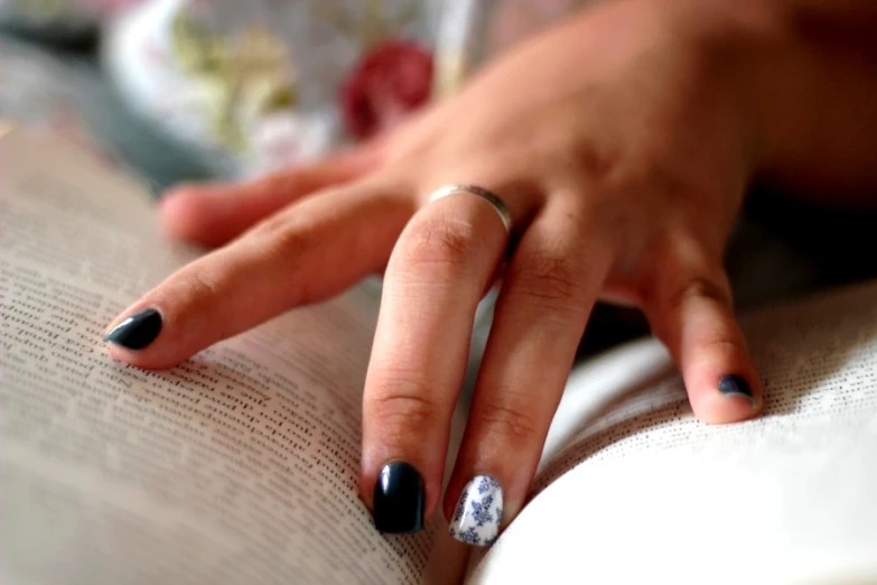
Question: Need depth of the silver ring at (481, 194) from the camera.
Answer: About 24.2 cm from the camera.

